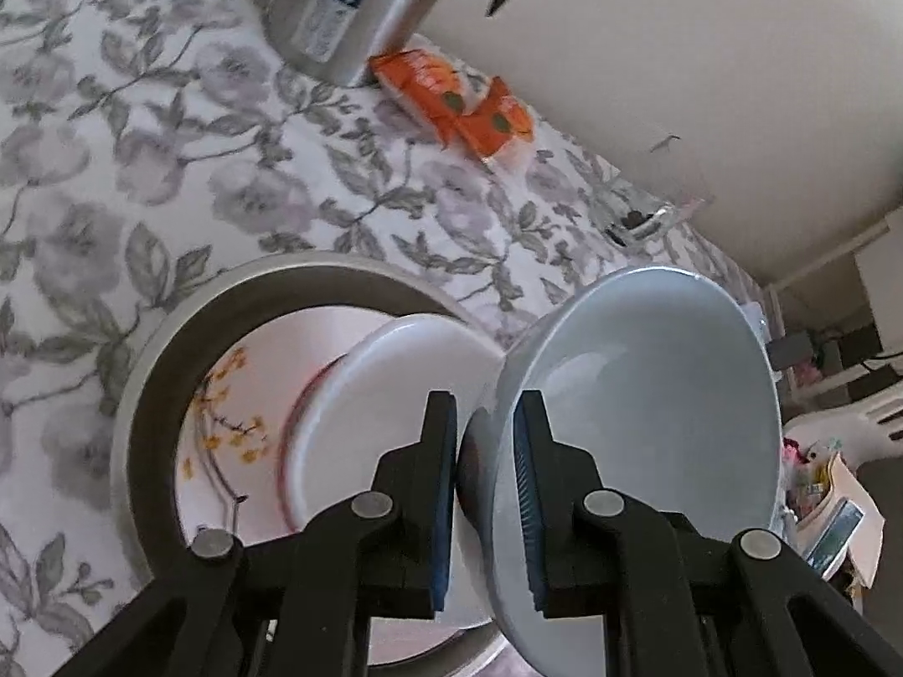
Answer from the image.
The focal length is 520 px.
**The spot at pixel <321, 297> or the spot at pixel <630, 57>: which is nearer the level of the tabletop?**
The spot at pixel <321, 297> is lower.

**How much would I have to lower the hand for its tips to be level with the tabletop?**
The drop is 181 mm.

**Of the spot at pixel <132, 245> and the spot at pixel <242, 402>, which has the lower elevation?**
The spot at pixel <132, 245> is lower.

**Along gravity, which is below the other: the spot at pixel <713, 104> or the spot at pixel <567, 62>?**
It's the spot at pixel <567, 62>.

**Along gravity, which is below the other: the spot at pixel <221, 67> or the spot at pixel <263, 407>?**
It's the spot at pixel <221, 67>.

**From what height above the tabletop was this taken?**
The camera is at 289 mm.

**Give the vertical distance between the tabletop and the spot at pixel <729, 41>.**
It's 207 mm up.

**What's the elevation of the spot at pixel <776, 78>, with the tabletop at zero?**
It's 222 mm up.

